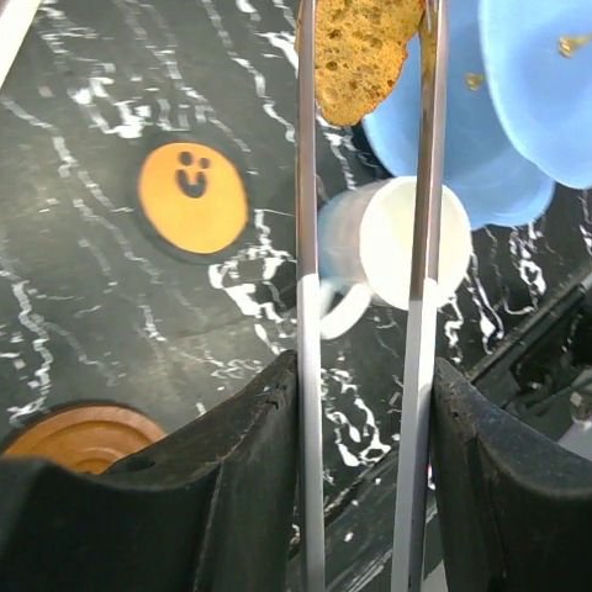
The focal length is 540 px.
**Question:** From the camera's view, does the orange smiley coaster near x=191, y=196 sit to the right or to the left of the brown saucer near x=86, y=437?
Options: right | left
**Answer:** right

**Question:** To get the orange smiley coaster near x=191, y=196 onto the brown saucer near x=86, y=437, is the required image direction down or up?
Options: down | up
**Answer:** down

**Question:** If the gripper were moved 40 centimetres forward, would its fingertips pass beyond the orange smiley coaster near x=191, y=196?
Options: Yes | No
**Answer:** Yes

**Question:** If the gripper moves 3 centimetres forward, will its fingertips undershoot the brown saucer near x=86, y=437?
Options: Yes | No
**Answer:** Yes

